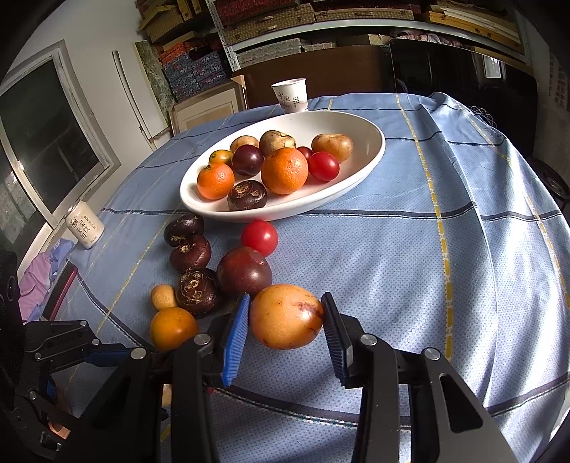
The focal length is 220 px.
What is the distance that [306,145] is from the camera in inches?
11.46

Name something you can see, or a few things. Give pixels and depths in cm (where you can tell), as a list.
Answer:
- paper cup (290, 94): 36.7 cm
- orange-yellow fruit (285, 317): 10.4 cm
- white can (84, 228)
- bowl (371, 157)
- plum (244, 271): 13.9 cm

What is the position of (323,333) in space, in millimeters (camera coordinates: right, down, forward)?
(23, 57, 129)

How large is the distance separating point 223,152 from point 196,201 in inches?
3.19

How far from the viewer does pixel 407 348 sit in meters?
0.11

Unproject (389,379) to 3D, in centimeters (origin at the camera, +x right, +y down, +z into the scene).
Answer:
(3.3, 4.3, 5.5)

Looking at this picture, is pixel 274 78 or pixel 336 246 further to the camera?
pixel 274 78

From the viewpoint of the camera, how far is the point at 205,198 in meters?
0.24

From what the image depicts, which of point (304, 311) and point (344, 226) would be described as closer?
point (304, 311)

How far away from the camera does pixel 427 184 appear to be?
0.622 ft

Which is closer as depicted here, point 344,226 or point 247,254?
point 247,254

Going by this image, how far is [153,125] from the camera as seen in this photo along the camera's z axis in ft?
3.98

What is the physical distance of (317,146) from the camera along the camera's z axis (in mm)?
218

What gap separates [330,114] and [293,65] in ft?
3.34

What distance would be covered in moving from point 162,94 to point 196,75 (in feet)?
1.04

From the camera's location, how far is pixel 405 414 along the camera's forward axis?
78mm

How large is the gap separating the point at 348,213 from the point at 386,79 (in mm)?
1143

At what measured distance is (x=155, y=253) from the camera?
0.754 ft
